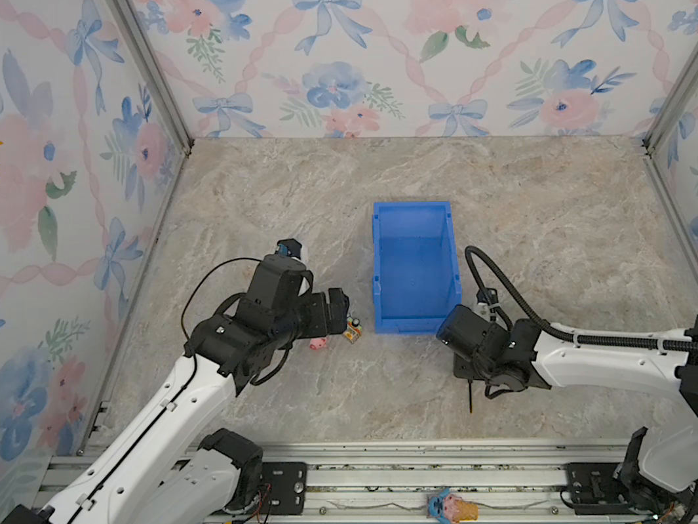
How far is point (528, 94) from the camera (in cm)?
115.2
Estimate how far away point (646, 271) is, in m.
0.994
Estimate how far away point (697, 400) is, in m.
0.444
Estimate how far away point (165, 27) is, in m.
1.019
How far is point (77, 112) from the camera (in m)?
0.848
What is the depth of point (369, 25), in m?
1.025
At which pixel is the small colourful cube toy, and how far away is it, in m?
(353, 331), 0.893 m
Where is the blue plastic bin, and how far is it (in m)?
(416, 278), 0.996 m
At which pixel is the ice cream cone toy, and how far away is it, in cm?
(447, 508), 71.3 cm
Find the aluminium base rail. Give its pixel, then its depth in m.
(470, 499), 0.748 m
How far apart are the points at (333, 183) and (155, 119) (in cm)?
44.0
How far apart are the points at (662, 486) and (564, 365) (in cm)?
23.1
